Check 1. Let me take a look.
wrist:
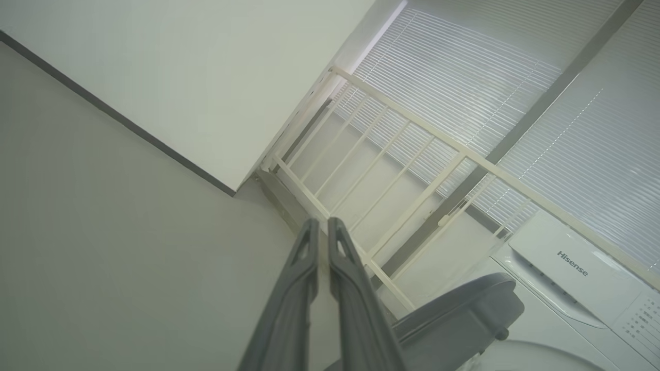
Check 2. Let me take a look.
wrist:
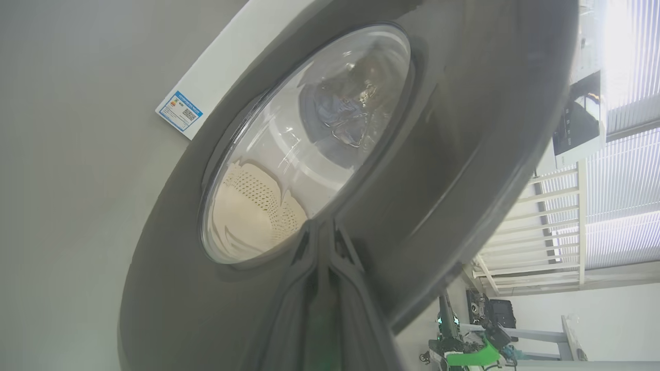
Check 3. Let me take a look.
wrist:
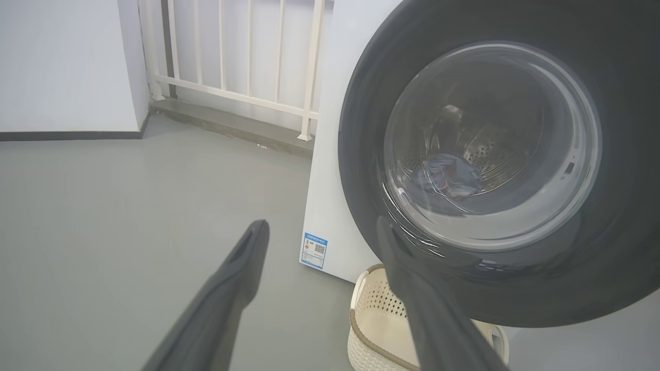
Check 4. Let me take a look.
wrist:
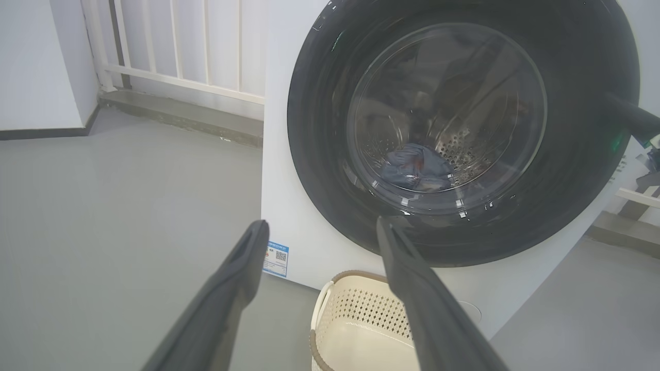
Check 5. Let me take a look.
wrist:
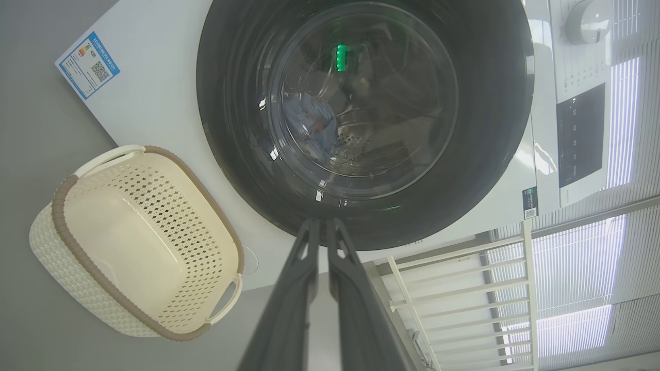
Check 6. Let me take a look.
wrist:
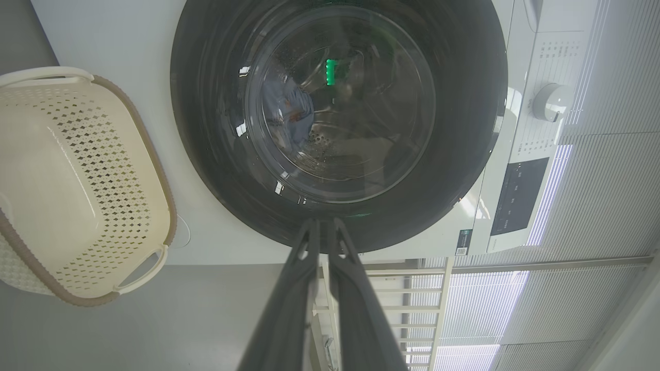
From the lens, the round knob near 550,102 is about 36 centimetres away.
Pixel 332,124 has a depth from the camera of 43 centimetres.
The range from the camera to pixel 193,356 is 70 centimetres.
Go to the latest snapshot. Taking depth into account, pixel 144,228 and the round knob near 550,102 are 72 centimetres apart.
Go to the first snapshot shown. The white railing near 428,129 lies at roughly 142 centimetres from the camera.
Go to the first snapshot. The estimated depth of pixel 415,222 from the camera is 142 centimetres.
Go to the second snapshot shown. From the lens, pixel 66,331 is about 40 centimetres away.
